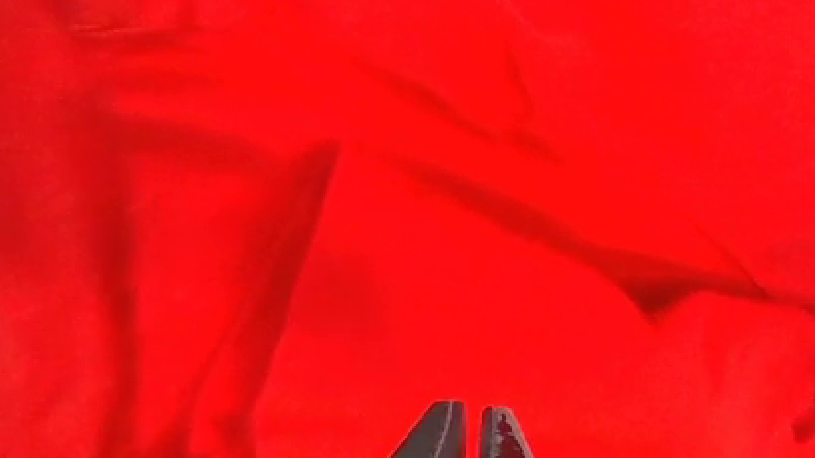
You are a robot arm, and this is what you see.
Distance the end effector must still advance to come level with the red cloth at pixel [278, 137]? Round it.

7 cm

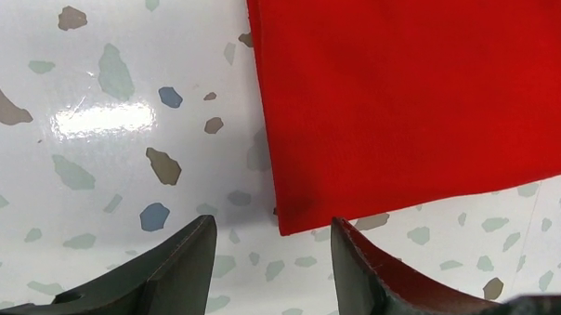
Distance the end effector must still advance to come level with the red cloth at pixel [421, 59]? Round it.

5 cm

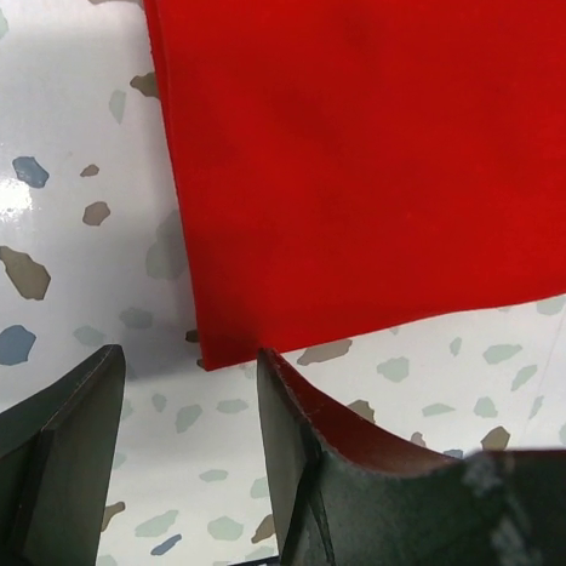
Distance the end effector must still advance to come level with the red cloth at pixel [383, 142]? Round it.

4 cm

